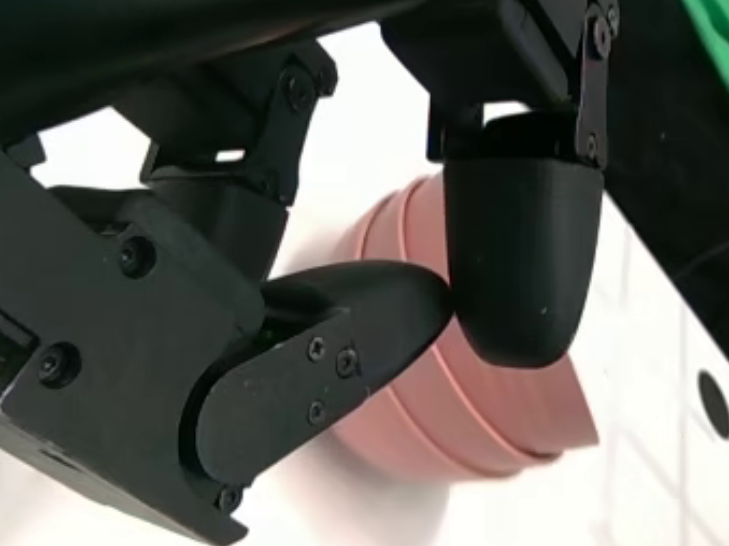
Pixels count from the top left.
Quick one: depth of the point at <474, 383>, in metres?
approximately 0.277 metres
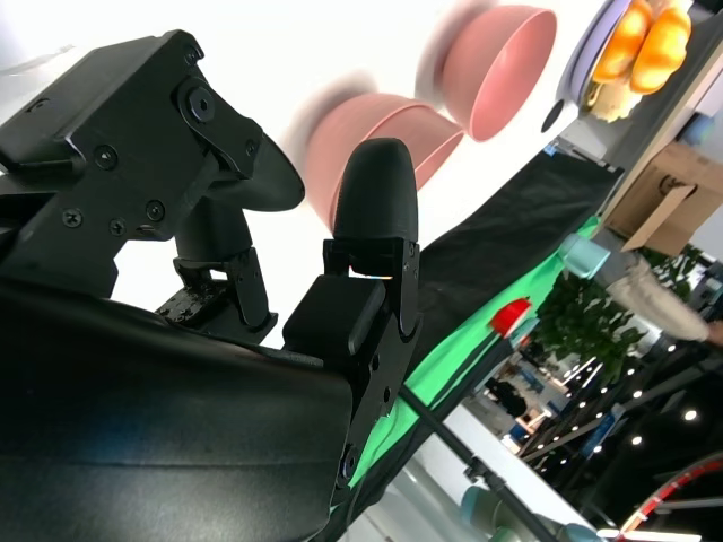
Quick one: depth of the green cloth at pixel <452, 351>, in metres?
approximately 0.924 metres
